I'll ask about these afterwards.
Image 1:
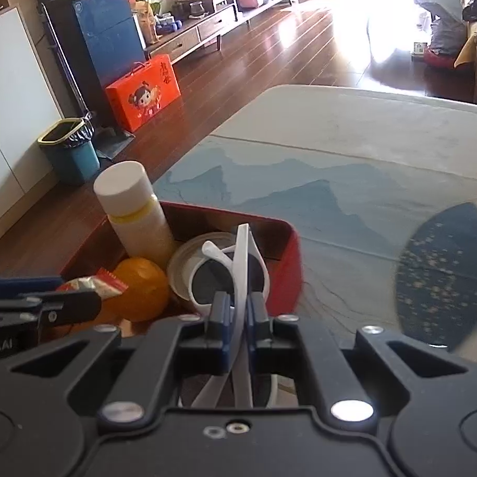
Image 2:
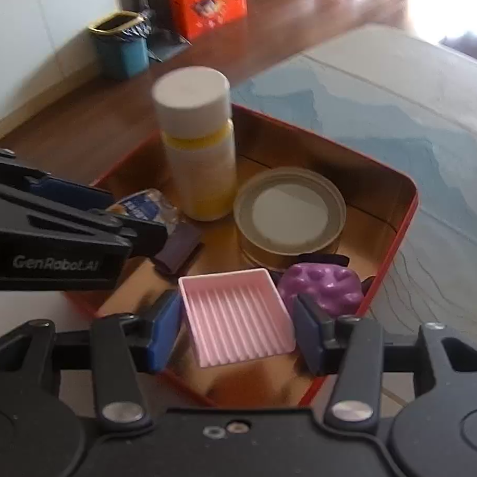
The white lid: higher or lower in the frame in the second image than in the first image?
Higher
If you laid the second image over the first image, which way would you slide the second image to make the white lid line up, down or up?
Down
